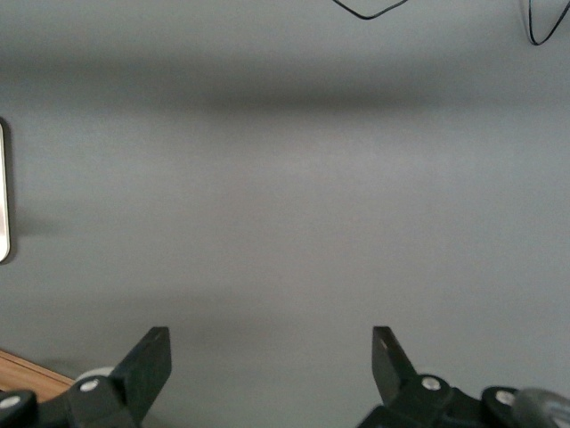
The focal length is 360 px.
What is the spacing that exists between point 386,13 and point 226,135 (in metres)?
0.314

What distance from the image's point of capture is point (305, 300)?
0.612m

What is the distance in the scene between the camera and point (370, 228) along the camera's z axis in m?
0.598

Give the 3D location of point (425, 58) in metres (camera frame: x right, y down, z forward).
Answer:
(0.214, -0.244, 0.566)

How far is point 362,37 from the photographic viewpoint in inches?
22.03

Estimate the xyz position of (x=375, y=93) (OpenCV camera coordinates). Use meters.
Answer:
(0.137, -0.191, 0.571)

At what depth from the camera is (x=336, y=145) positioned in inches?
22.81

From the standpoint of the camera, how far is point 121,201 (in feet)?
1.915

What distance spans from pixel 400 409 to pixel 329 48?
564 mm

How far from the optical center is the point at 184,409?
635mm

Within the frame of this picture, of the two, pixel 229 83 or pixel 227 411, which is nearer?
pixel 229 83

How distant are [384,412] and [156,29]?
619 mm

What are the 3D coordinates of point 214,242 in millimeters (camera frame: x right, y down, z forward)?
(-129, 52, 596)

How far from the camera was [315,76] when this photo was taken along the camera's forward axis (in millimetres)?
566

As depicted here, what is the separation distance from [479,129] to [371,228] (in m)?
0.237

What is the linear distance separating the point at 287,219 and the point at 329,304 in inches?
6.55

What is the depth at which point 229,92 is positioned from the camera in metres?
0.568

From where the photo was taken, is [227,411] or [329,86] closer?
[329,86]

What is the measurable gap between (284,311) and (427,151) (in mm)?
362

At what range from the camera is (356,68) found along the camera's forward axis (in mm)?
565

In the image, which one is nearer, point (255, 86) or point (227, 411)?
point (255, 86)
